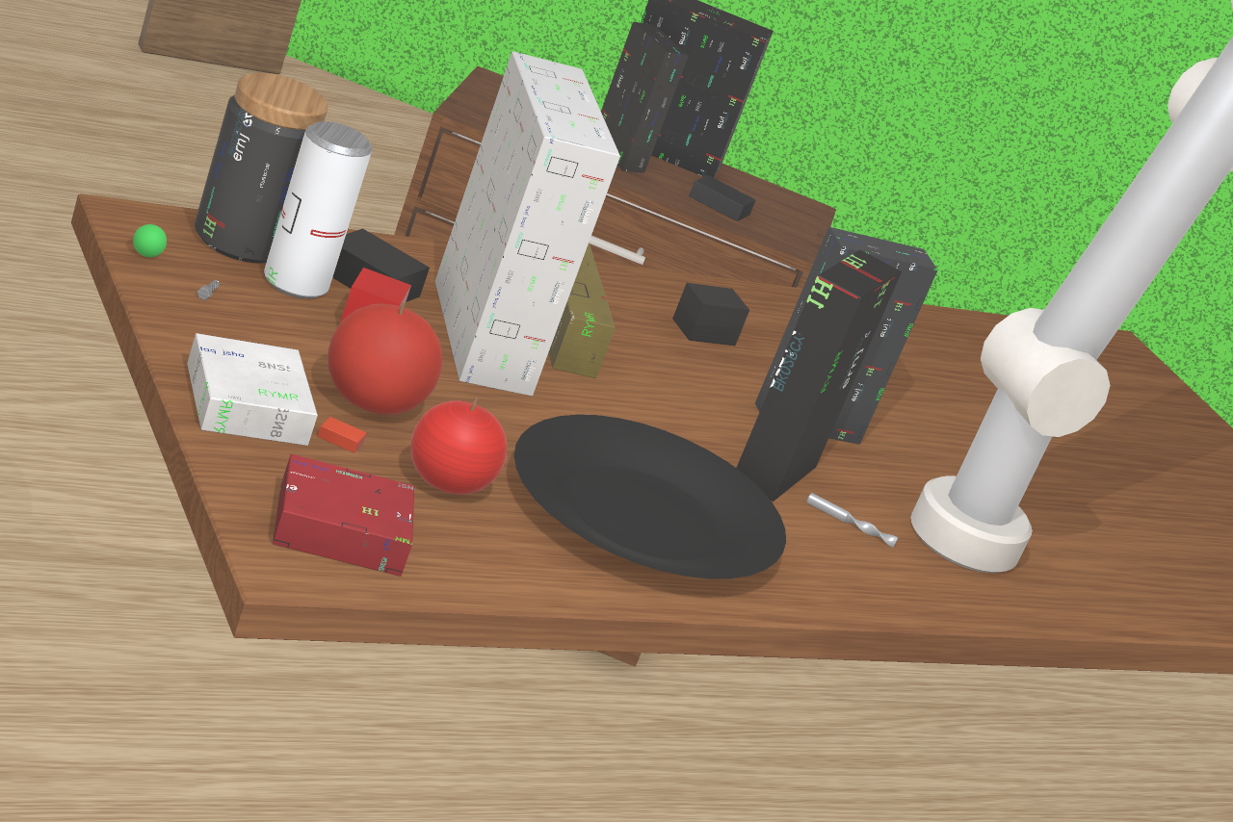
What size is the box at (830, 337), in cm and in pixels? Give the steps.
Actual size ≈ 20.0 cm
Endpoints: (763, 491), (867, 254)
Size in pixels = √((867 − 763)² + (491 − 254)²) = 259 px
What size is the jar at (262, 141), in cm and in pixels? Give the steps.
Actual size ≈ 14.9 cm
Endpoints: (218, 251), (289, 78)
Size in pixels = √((289 − 218)² + (251 − 78)²) = 187 px
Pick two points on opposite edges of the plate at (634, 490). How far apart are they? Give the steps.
Actual size ≈ 21.0 cm
Endpoints: (517, 443), (783, 550)
Size in pixels = √((783 − 517)² + (550 − 443)²) = 287 px
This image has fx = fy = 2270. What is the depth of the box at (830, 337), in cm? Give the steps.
Depth = focal length × actual size / size in pixels = 2270 × 20.0 / 259 = 175.3 cm
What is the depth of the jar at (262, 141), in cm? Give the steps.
Depth = focal length × actual size / size in pixels = 2270 × 14.9 / 187 = 180.9 cm
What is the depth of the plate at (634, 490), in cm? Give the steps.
Depth = focal length × actual size / size in pixels = 2270 × 21.0 / 287 = 166.1 cm
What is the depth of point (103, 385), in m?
3.355
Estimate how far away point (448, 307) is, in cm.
184.1
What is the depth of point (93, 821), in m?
2.537
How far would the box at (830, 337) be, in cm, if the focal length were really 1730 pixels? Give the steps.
Depth = focal length × actual size / size in pixels = 1730 × 20.0 / 259 = 133.6 cm
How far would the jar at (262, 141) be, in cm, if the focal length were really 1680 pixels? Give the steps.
Depth = focal length × actual size / size in pixels = 1680 × 14.9 / 187 = 133.9 cm
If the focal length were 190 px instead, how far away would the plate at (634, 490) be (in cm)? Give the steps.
Depth = focal length × actual size / size in pixels = 190 × 21.0 / 287 = 13.9 cm
